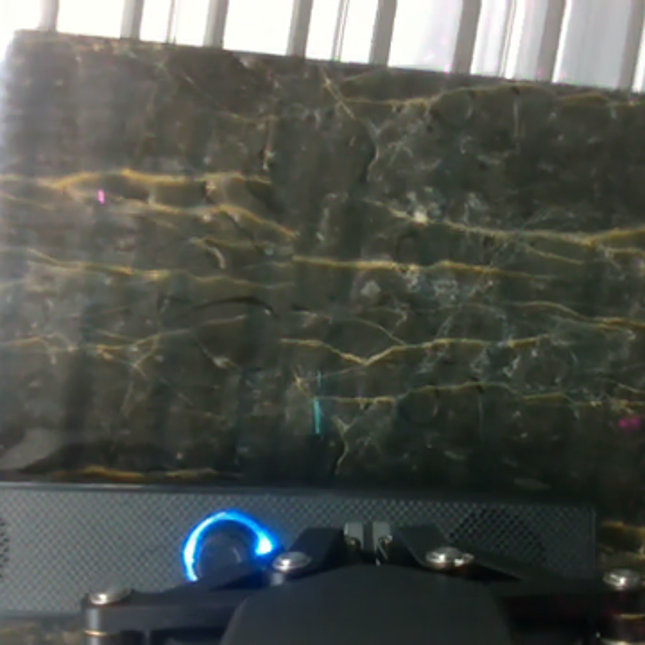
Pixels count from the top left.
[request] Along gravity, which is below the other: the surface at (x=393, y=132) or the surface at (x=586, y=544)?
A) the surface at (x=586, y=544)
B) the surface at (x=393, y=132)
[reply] B
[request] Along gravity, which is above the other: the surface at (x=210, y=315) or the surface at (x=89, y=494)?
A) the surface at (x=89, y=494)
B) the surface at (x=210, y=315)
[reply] A
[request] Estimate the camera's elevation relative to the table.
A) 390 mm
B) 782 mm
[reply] A
